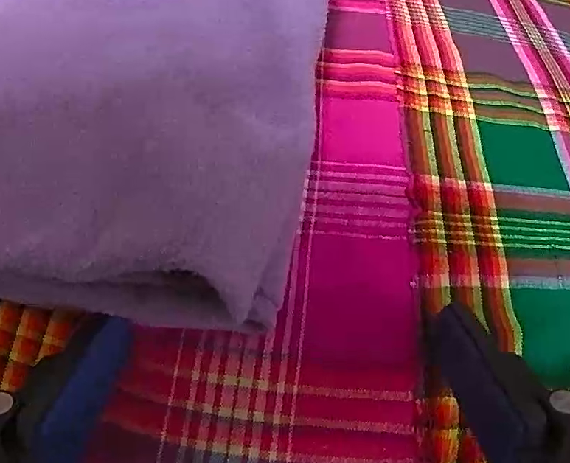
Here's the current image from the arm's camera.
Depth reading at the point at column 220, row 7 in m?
0.134

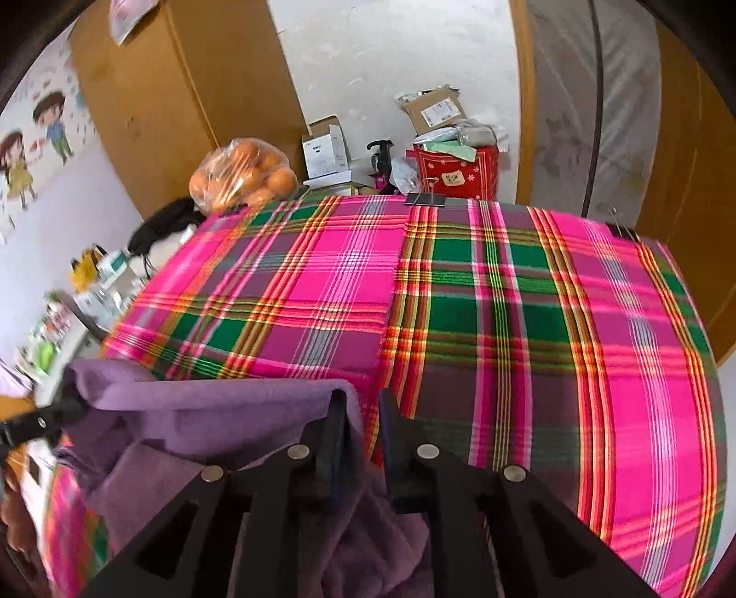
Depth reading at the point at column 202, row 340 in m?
0.245

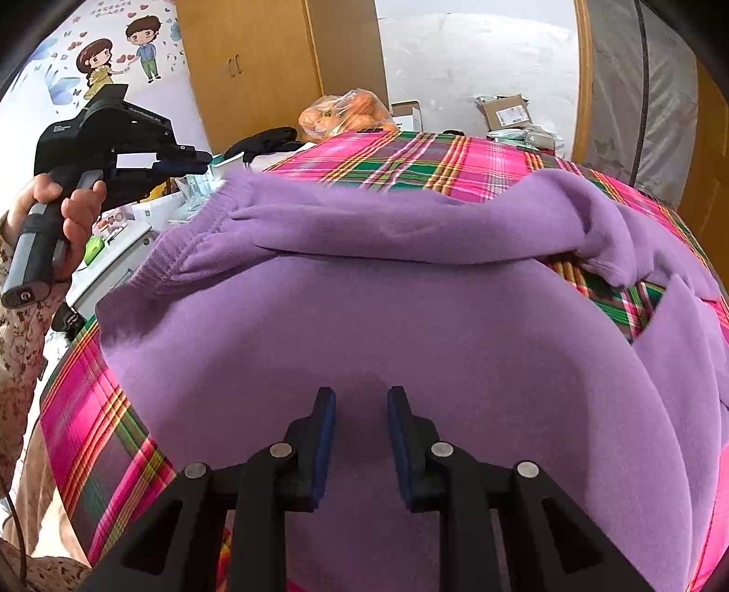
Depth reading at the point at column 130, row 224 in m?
0.812

